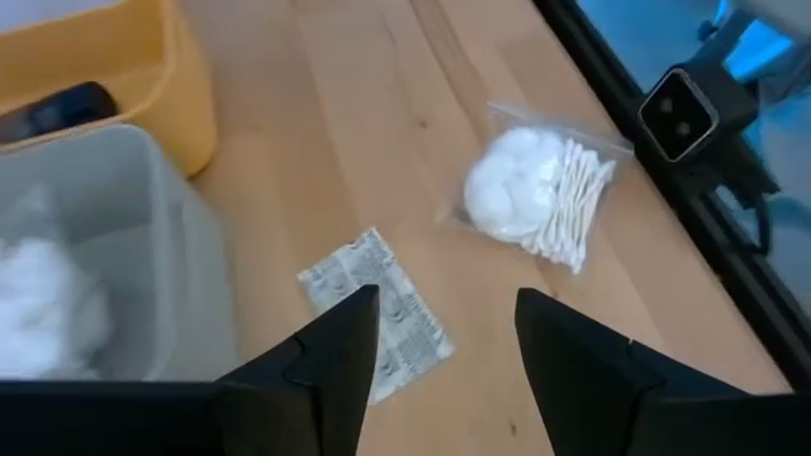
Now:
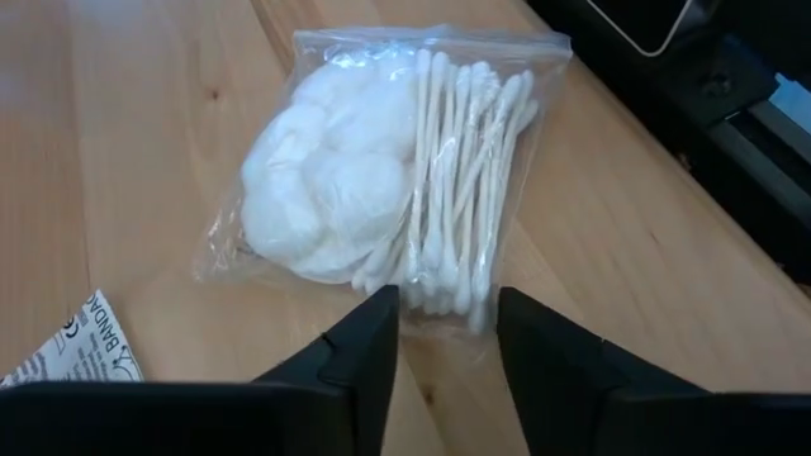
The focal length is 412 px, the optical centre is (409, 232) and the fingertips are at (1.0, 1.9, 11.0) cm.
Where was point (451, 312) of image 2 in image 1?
[565, 263]
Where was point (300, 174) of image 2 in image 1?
[504, 187]
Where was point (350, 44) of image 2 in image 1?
[521, 120]
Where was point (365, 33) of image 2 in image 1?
[527, 113]
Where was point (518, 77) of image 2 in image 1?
[609, 163]
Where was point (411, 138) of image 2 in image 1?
[557, 181]
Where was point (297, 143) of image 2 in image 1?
[501, 172]
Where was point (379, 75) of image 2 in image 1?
[543, 145]
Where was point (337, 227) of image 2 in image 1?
[522, 215]
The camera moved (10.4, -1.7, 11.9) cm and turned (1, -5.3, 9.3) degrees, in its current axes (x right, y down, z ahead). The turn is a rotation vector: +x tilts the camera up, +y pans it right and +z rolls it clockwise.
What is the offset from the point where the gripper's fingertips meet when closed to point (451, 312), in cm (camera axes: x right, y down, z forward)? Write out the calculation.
Match in image 1: (565, 263)
Lens distortion: small
Without the rotation = (565, 263) rotated by (-1, 5.3, -9.3) degrees = (614, 242)
Shift in x = 614 − 451 = 163 px
Pixels from centre = 614 − 409 = 205 px
Depth = (focal length × move right − pixels from centre × move ahead) ÷ shift = (412 × 10.4 − 205 × 11.9) ÷ 163 = (4284.8 − 2439.5) ÷ 163 = 1845.3 ÷ 163 = 11.3 cm
Right of the camera = (x − centre x) × depth ÷ focal length = (451 − 409) × 11.3 ÷ 412 = 1.2 cm
Down from the camera = (y − centre y) × depth ÷ focal length = (312 − 232) × 11.3 ÷ 412 = 2.2 cm
From the fingertips = (right, down, depth) − fingertips = (1.2, 2.2, 11.3) − (1.0, 1.9, 11.0) = (0.2, 0.3, 0.3) cm
Between the fingers? yes
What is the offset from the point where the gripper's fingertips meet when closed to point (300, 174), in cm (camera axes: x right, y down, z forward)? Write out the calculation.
Match in image 1: (504, 187)
Lens distortion: small
Without the rotation = (504, 187) rotated by (-1, 5.3, -9.3) degrees = (536, 175)
Shift in x = 536 − 300 = 236 px
Pixels from centre = 536 − 409 = 127 px
Depth = (focal length × move right − pixels from centre × move ahead) ÷ shift = (412 × 10.4 − 127 × 11.9) ÷ 236 = (4284.8 − 1511.3) ÷ 236 = 2773.5 ÷ 236 = 11.8 cm
Right of the camera = (x − centre x) × depth ÷ focal length = (300 − 409) × 11.8 ÷ 412 = -3.1 cm
Down from the camera = (y − centre y) × depth ÷ focal length = (174 − 232) × 11.8 ÷ 412 = -1.7 cm
From the fingertips = (right, down, depth) − fingertips = (-3.1, -1.7, 11.8) − (1.0, 1.9, 11.0) = (-4.1, -3.6, 0.8) cm
Between the fingers? no
